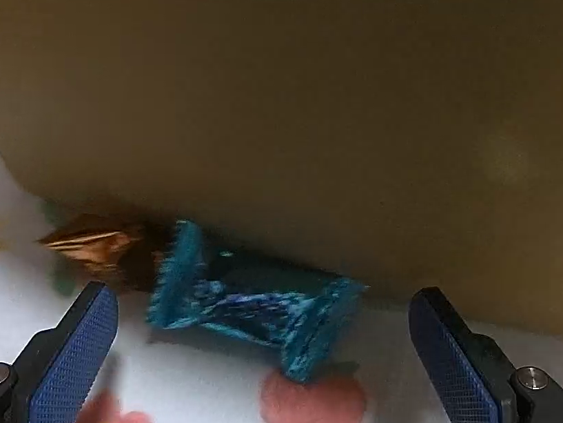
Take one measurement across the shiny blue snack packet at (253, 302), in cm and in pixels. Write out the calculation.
Actual size ≈ 6.4 cm
Edge pixels: (159, 266), (337, 335)
Apparent size = √((337 − 159)² + (335 − 266)²) = 191 px
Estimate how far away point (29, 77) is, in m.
0.108
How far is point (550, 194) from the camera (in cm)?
7.4
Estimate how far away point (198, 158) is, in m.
0.109
